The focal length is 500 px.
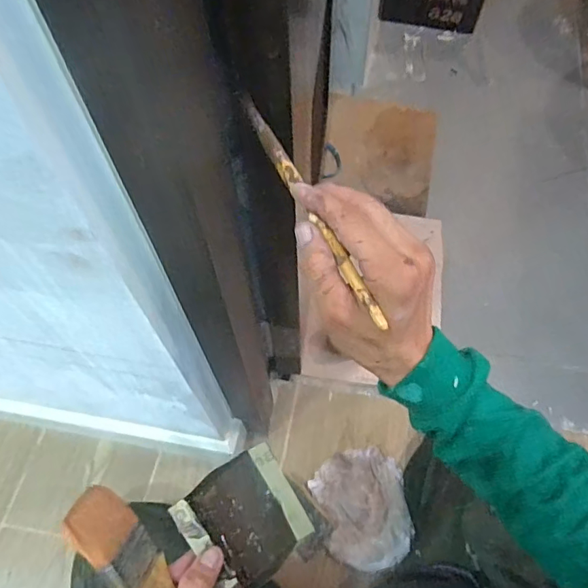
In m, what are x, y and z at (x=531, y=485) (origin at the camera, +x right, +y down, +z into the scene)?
(0.156, 0.126, 0.310)

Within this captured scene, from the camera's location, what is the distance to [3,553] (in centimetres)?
78.2

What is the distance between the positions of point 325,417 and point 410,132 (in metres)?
0.72

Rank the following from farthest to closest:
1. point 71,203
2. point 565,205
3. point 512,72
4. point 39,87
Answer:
point 512,72, point 565,205, point 71,203, point 39,87

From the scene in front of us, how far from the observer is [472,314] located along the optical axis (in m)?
0.98

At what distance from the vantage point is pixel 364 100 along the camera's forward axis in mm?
1242

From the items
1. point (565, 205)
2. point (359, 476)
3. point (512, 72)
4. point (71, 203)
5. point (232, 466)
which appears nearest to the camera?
point (71, 203)

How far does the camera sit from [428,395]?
0.32 meters

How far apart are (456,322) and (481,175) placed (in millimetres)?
413

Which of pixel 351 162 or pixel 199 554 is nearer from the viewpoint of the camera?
pixel 199 554

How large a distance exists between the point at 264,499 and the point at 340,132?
982 mm

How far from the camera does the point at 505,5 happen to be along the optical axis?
1.41 m

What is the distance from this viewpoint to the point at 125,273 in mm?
364

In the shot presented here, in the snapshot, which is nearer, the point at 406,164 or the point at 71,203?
the point at 71,203

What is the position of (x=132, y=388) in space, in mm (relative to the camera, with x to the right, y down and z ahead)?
(-189, 113, 603)

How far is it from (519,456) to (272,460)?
189 mm

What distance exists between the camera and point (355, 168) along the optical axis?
3.783 feet

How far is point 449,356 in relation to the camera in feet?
1.08

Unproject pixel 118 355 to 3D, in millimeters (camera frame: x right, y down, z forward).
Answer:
(-171, 62, 505)

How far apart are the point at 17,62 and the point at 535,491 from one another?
37.0 centimetres

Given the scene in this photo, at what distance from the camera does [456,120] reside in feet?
3.92

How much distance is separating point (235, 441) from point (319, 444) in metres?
0.15

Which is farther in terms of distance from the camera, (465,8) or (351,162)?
(465,8)
